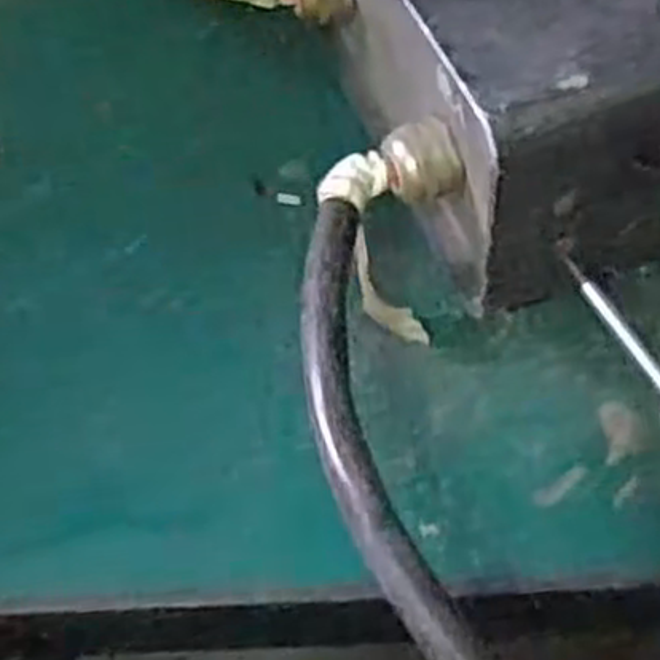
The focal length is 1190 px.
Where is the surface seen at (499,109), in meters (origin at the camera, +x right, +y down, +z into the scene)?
(0.044, -0.057, 0.301)

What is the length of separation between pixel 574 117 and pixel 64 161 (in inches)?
8.10

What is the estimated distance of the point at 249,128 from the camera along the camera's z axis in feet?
1.420

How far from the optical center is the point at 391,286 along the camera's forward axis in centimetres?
40.2

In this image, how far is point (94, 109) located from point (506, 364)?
0.183 metres

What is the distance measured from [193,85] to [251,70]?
0.073 ft

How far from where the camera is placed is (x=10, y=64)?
458mm

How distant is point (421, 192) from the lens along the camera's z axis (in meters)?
0.357

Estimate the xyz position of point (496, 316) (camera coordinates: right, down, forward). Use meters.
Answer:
(0.055, -0.005, 0.389)

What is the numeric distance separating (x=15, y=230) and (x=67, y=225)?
1.8cm

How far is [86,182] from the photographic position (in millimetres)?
427

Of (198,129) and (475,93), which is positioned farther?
(198,129)

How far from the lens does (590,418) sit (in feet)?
1.212

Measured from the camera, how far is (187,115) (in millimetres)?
437

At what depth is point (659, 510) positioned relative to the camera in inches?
13.92

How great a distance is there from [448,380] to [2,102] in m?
0.205

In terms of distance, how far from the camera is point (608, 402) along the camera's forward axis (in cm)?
37.1

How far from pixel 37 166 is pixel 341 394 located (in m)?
0.183

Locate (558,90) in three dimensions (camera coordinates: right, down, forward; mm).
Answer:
(60, -63, 304)

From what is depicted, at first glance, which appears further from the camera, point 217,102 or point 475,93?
point 217,102
